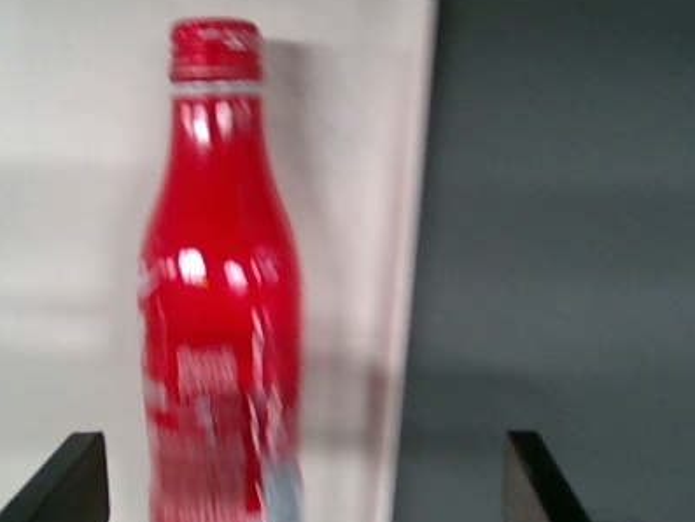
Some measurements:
From the camera, how far is the spot at (x=625, y=423)? (in cm)
=> 26.2 centimetres
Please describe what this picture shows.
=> The picture shows a slightly blurred red bottle with a red cap against a white surface, with a dark grey area to the right.
What's the length of the vector from the bottle located at (x=217, y=333) to the spot at (x=123, y=437)? (in cm)
=> 9.5 centimetres
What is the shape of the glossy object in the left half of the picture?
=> Tall and rounded, tapering towards the top
Camera-to-bottle located at (x=217, y=333) range? (in cm)
=> 19.2 centimetres
How far apart are the spot at (x=433, y=291) and the spot at (x=625, y=423) in real space, point to point? (in cm)
=> 9.1 centimetres
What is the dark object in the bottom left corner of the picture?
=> A gripper finger
